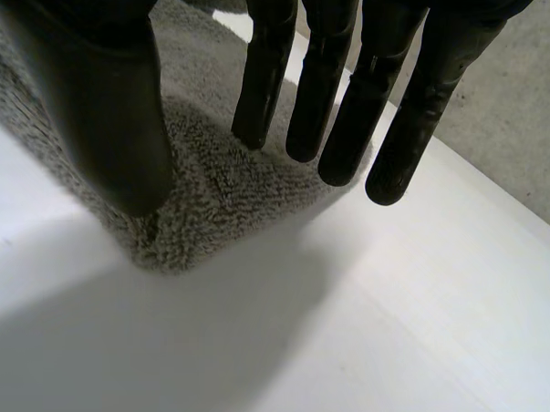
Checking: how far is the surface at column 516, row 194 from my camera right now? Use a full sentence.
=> In this image, the depth of the surface at column 516, row 194 is roughly 60.3cm.
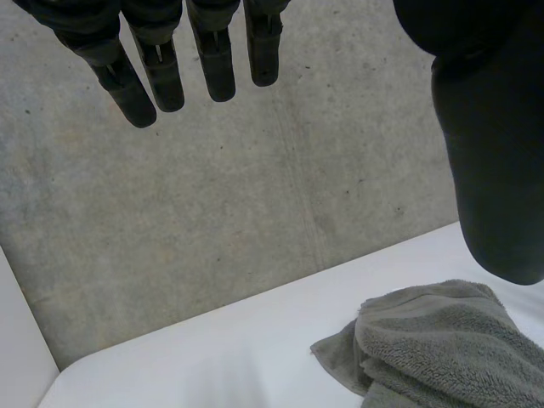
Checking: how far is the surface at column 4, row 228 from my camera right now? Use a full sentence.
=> In this image, the depth of the surface at column 4, row 228 is roughly 60.0cm.
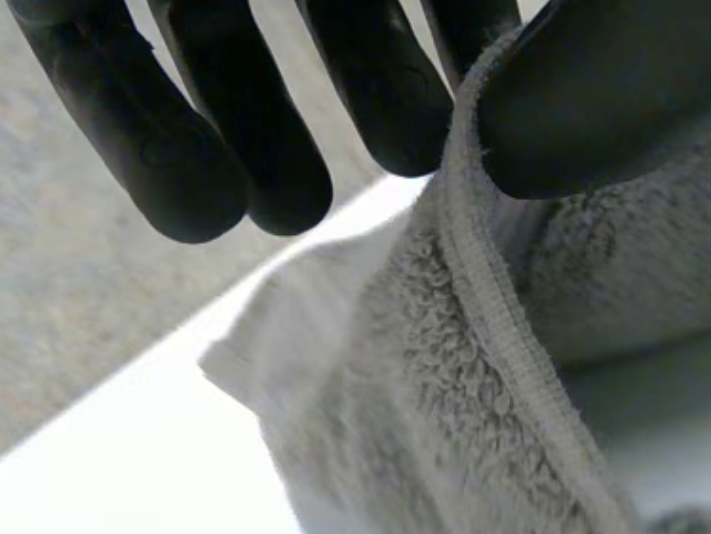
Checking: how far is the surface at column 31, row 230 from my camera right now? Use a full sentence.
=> In this image, the depth of the surface at column 31, row 230 is roughly 60.8cm.
